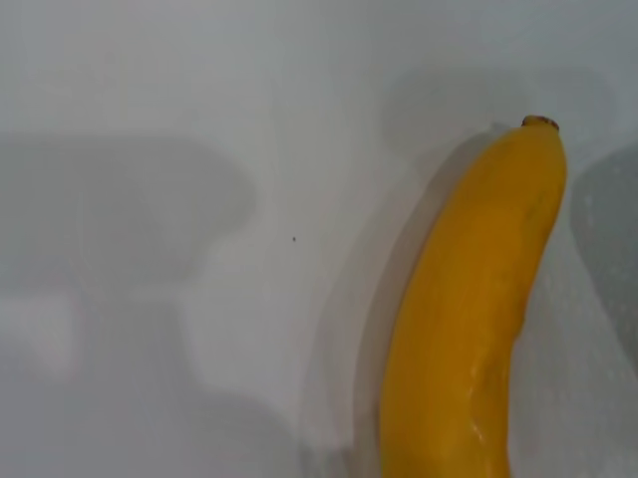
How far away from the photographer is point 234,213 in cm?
19.5

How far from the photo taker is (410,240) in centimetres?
20.3

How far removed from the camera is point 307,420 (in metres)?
0.186

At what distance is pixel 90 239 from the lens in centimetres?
18.6

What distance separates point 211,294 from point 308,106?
71 millimetres

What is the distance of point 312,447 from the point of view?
0.185m

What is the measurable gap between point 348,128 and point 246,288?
6.5cm

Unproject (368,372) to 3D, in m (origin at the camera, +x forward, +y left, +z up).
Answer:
(0.192, -0.018, -0.042)

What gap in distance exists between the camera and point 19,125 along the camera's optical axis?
190 millimetres

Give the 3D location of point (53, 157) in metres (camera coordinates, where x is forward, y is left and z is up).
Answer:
(0.189, 0.080, 0.026)

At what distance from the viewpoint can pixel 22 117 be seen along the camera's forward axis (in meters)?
0.190

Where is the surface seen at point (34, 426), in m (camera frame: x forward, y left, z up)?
(0.174, 0.079, -0.053)

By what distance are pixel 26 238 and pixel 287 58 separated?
102mm

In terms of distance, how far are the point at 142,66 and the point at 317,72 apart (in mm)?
58

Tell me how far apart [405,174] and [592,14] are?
10.1 cm

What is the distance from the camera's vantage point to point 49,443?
17.3cm

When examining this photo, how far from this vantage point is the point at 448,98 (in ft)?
0.706
